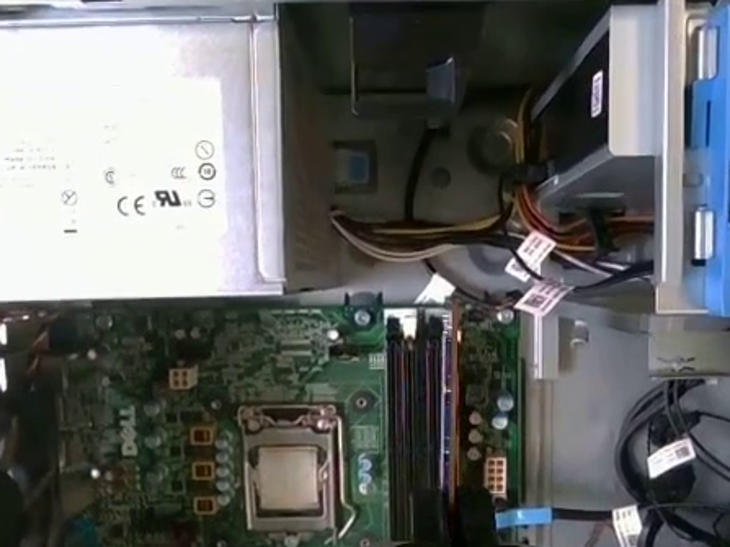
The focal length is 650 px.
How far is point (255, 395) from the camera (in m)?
0.332
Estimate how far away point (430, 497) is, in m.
0.156
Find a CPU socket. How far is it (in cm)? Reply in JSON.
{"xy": [293, 443], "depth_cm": 33.0}
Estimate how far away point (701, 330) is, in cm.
28.6
